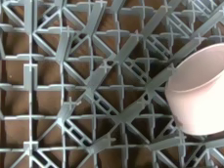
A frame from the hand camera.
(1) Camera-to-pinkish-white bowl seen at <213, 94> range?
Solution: Approximately 13.2 inches.
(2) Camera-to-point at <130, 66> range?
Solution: Approximately 16.8 inches.
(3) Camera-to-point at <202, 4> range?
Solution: Approximately 19.3 inches.
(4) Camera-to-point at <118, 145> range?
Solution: Approximately 15.3 inches.
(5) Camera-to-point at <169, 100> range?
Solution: Approximately 14.8 inches.
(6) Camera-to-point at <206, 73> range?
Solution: Approximately 13.5 inches.
